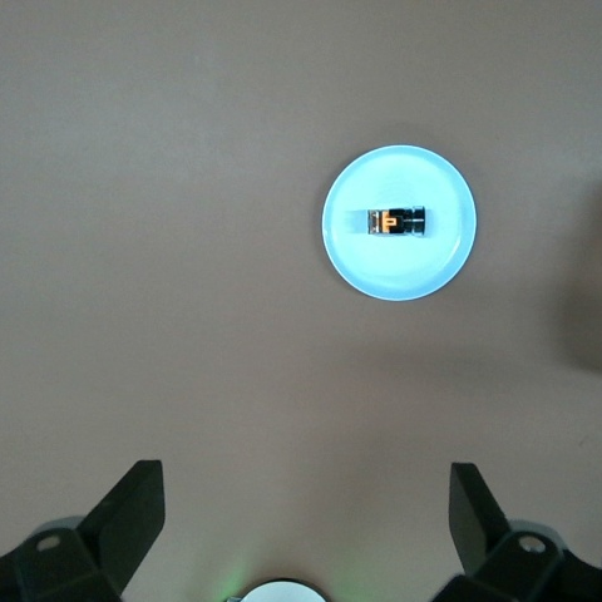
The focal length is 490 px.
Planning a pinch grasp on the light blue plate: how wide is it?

0.185 m

